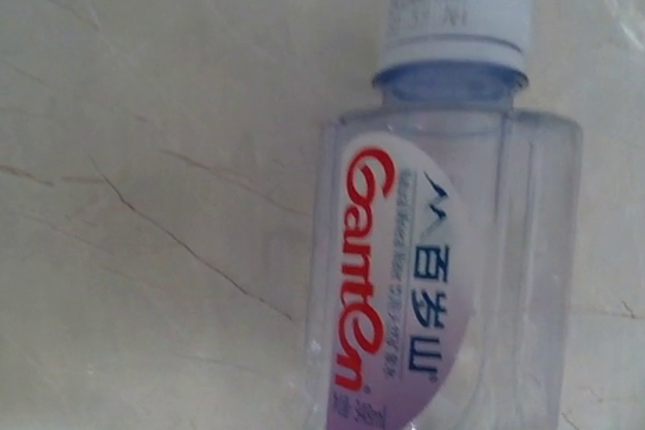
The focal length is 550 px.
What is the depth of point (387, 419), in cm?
10.2
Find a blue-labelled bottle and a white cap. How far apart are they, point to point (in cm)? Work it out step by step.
Blue-labelled bottle: pixel (444, 237), depth ~ 9.8 cm
White cap: pixel (447, 18), depth ~ 10.7 cm
Gap across the image ~ 4.4 cm
Depth gap = 10.7 - 9.8 = 0.9 cm
Straight-line distance = sqrt(gap across the image**2 + depth gap**2) = sqrt(4.4**2 + 0.9**2) = 4.5 cm
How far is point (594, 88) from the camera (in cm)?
16.3
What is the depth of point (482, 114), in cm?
10.2
